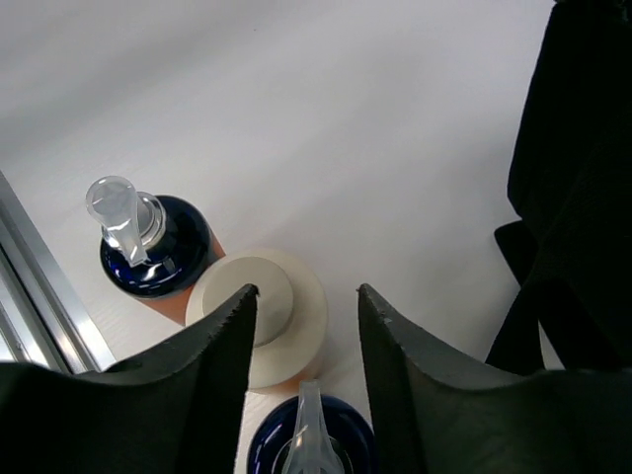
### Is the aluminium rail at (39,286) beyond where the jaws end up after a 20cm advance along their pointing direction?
no

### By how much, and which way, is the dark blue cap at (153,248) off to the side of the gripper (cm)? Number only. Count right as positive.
-6.9

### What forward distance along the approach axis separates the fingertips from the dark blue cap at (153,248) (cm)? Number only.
2.9

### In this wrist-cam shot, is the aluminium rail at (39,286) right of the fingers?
no

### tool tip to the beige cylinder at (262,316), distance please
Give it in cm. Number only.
2.4

